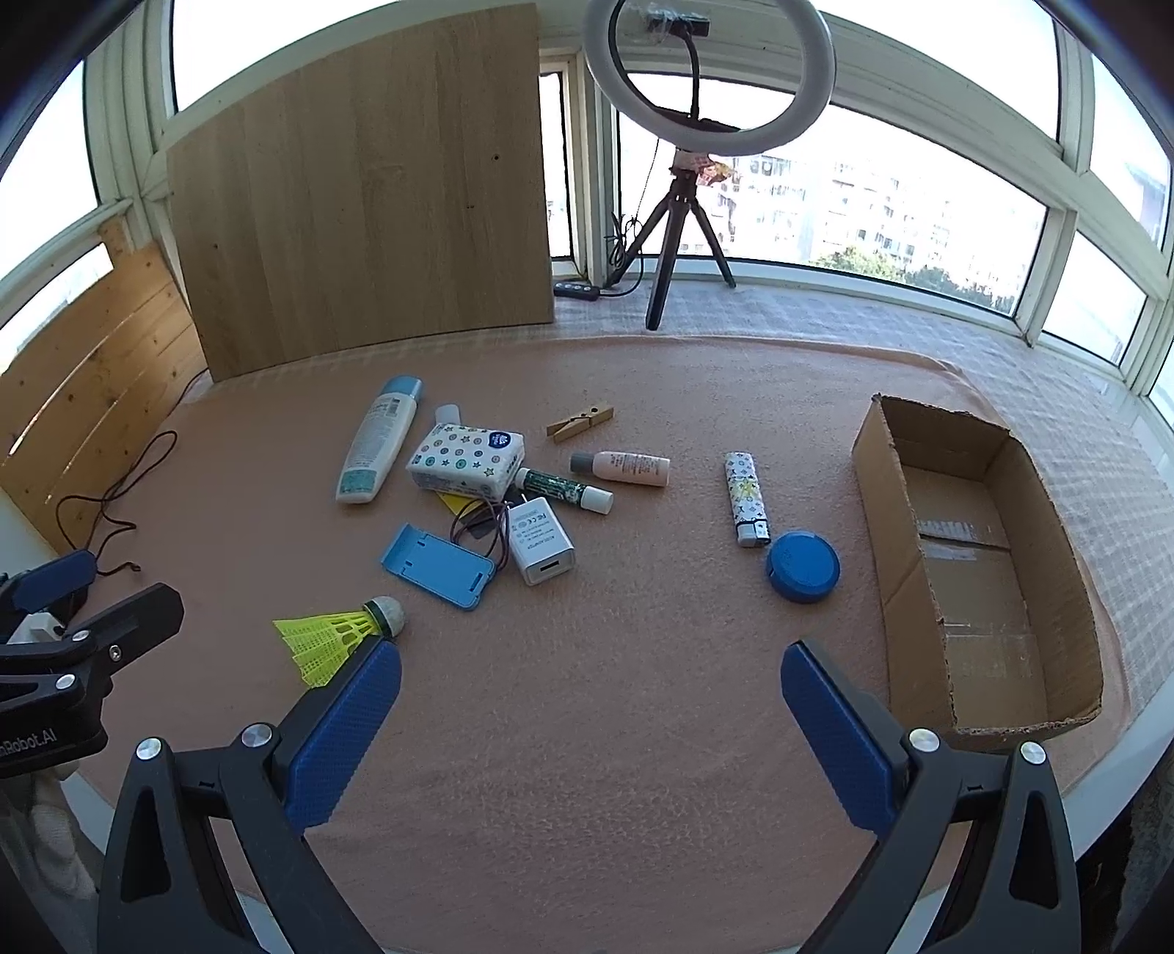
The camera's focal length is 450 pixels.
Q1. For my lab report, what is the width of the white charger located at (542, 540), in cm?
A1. approx. 3.5 cm

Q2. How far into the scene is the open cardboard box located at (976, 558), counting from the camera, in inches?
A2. approx. 10.3 in

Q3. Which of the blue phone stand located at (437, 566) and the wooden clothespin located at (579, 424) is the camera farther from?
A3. the wooden clothespin

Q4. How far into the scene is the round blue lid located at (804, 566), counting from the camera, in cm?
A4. approx. 26.4 cm

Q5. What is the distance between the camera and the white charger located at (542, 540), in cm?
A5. approx. 27.5 cm

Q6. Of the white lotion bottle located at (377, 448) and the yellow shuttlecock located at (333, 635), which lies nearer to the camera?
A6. the yellow shuttlecock

